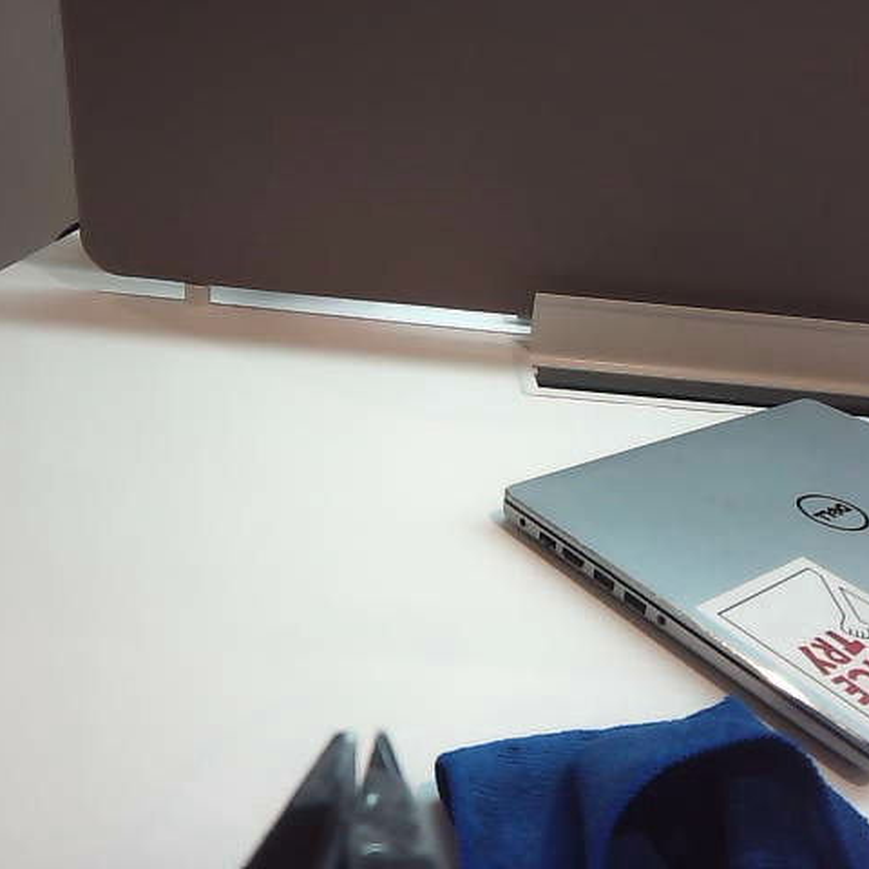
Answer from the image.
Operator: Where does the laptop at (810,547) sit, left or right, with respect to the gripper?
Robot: right
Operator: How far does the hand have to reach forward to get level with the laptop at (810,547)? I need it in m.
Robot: 0.296 metres
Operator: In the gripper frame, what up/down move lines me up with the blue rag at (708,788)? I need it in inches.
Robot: 5.5 inches down
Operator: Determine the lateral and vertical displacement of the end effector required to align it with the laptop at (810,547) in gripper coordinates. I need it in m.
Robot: 0.205 metres to the right, then 0.188 metres down
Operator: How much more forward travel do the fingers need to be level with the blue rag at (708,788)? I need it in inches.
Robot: 4.2 inches
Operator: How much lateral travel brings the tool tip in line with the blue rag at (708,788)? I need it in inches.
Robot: 3.6 inches to the right
